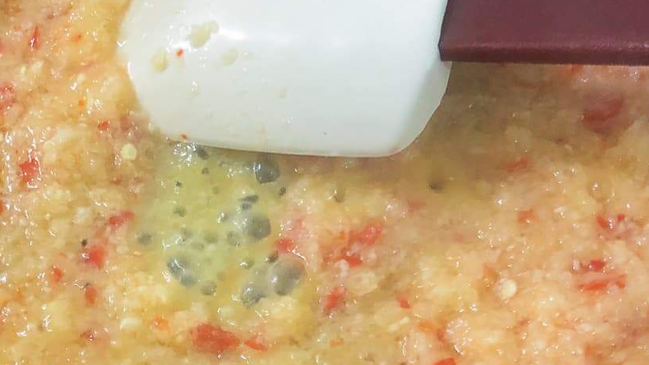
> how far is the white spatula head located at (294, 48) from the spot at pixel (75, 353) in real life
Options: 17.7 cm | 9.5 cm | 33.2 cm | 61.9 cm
9.5 cm
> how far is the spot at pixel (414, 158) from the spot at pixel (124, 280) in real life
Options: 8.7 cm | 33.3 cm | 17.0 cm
8.7 cm
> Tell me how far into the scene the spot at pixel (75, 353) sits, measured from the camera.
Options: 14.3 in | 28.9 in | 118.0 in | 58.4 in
14.3 in
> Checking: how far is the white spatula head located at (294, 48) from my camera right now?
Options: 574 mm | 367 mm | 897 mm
367 mm
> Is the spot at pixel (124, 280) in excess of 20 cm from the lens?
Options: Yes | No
Yes
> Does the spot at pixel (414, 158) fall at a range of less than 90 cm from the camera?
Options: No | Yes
Yes
